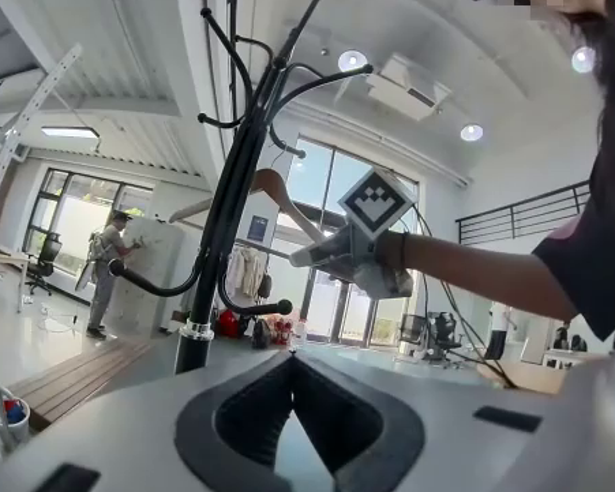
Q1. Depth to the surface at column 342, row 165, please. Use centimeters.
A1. 466.8 centimeters, roughly.

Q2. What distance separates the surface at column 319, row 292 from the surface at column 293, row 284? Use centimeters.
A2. About 59.3 centimeters, straight-line.

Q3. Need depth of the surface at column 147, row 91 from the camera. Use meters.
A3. Roughly 1.545 meters.

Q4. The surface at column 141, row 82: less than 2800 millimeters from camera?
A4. yes

